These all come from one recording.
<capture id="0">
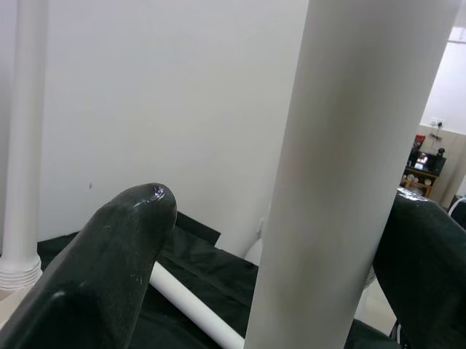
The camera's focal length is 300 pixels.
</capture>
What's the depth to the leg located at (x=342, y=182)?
0.067 meters

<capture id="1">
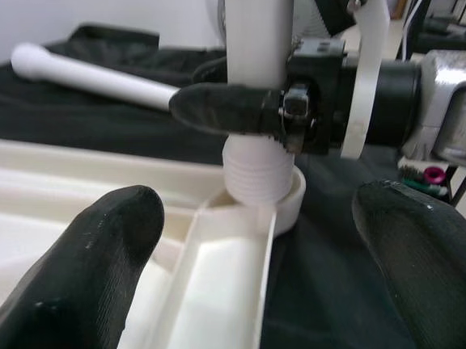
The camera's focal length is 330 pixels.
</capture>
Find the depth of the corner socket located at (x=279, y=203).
0.222 meters

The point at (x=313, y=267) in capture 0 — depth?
0.074 meters

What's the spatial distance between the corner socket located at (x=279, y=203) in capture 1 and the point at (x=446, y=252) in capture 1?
0.157 meters

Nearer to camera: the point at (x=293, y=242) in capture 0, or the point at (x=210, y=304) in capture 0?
the point at (x=293, y=242) in capture 0

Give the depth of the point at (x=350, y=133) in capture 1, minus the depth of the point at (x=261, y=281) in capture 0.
0.085 meters

